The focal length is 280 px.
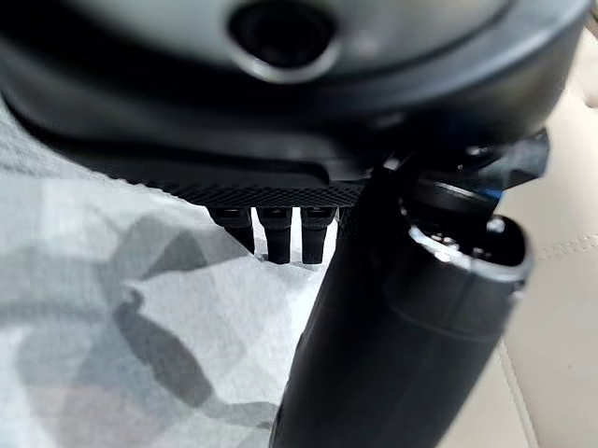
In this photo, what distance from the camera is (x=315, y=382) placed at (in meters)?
0.079

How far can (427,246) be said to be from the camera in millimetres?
60

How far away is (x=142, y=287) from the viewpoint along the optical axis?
144 millimetres

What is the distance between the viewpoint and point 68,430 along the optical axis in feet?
0.362

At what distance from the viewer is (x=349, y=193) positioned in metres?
0.083

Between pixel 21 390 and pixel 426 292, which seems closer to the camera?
pixel 426 292

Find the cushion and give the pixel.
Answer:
(112,308)

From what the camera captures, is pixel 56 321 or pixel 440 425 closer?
pixel 440 425

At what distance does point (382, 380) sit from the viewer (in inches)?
2.75

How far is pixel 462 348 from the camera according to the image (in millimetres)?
67

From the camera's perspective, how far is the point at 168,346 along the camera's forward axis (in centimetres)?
14.3

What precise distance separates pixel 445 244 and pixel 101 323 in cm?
14.8

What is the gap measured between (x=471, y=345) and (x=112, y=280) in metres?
0.152

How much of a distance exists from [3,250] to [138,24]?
12.5 cm

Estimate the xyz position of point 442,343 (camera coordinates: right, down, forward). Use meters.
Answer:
(0.030, 0.025, 0.066)

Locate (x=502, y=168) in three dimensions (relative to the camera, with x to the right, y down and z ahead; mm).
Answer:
(44, -16, 66)

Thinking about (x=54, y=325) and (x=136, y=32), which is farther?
(x=54, y=325)
